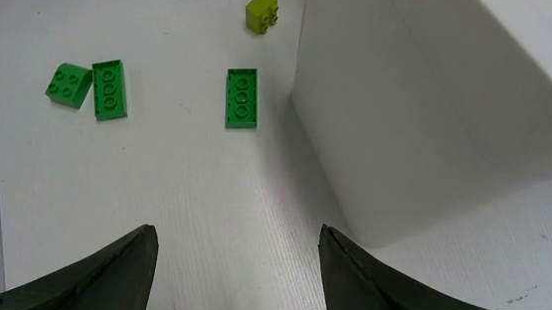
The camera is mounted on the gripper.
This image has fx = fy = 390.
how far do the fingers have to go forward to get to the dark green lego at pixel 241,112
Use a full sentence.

Measured along the approach axis, the fingertips are short of the dark green lego at pixel 241,112 by 241 millimetres.

